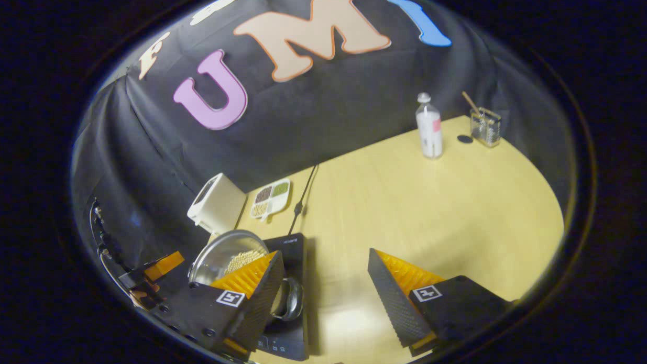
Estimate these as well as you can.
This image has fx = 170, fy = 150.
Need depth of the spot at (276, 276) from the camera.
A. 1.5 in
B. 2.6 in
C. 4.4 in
C
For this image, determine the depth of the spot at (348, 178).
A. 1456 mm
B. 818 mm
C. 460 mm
C
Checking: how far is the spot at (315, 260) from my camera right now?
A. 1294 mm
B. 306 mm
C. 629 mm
B
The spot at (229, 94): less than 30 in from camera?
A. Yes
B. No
A
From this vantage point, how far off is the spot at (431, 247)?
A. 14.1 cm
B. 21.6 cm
B
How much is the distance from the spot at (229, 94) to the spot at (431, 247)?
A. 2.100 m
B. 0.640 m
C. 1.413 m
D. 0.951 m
B
